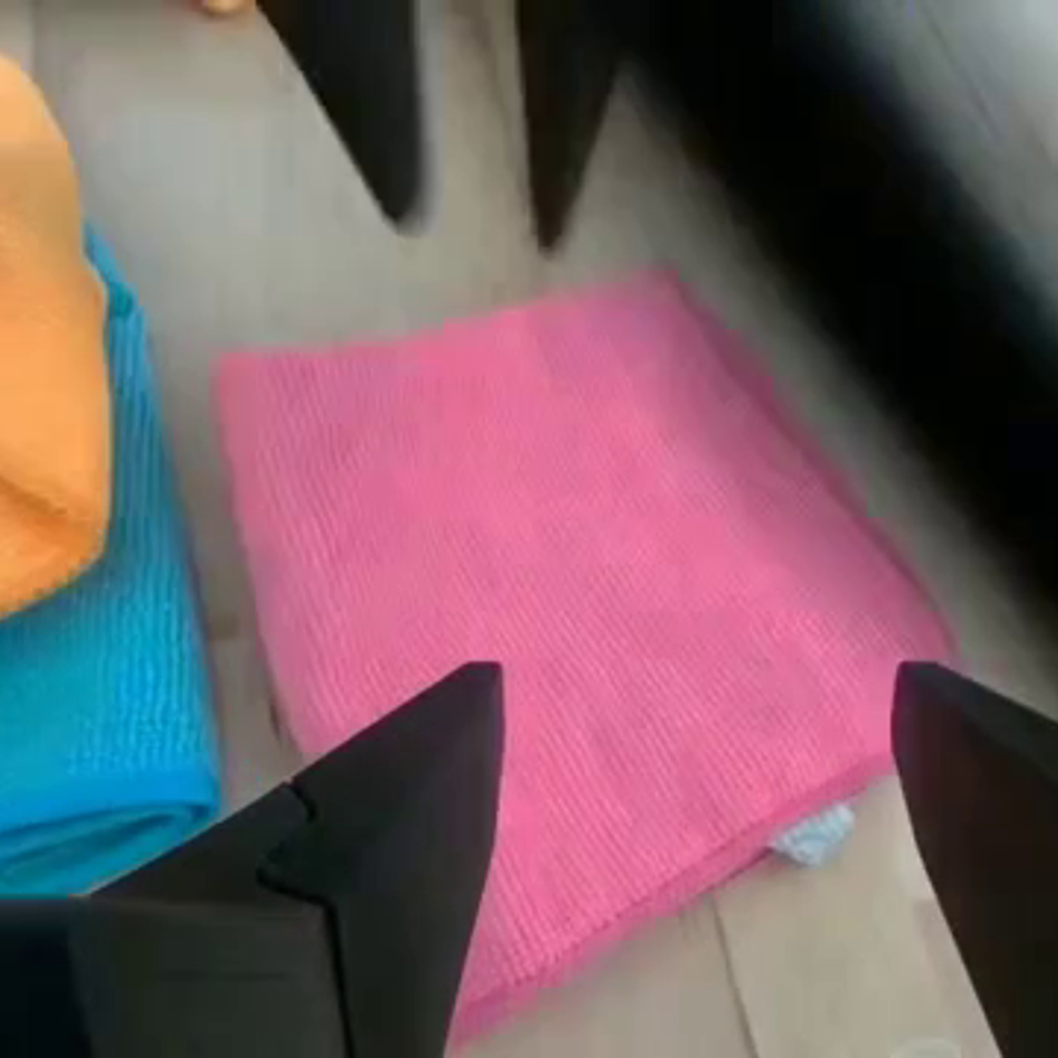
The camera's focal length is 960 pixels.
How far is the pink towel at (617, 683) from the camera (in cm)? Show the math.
Real size: about 16.0 cm
Edge pixels: (429, 330), (721, 877)
Size in pixels = sqrt((721 - 429)^2 + (877 - 330)^2) = 620 px
Distance from the camera = focal length * real size / size in pixels = 960 * 16.0 / 620 = 24.8 cm
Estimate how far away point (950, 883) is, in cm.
9.3
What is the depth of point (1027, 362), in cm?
32.5
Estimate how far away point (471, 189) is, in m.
0.293
